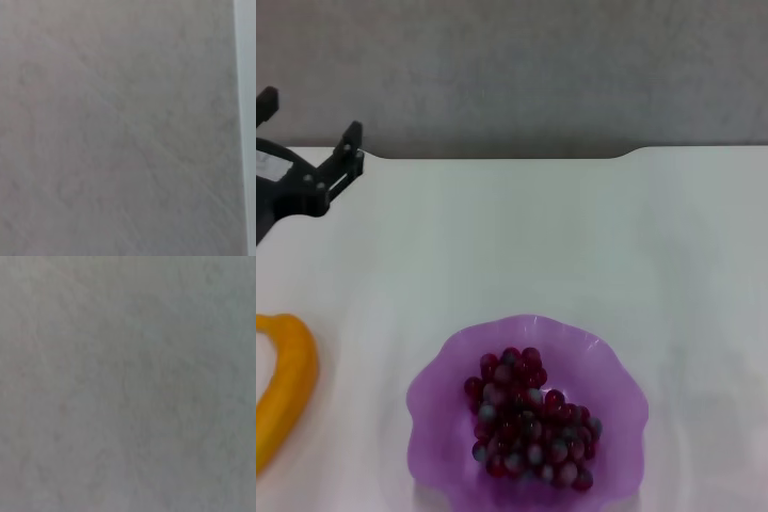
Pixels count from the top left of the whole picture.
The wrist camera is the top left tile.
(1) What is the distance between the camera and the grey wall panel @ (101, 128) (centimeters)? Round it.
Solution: 52 cm
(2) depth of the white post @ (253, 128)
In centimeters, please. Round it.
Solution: 54 cm
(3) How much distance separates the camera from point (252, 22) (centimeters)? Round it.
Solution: 57 cm
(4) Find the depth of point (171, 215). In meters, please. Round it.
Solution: 0.51 m
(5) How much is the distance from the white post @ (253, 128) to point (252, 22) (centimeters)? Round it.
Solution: 19 cm
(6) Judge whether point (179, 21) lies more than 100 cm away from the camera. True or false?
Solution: False
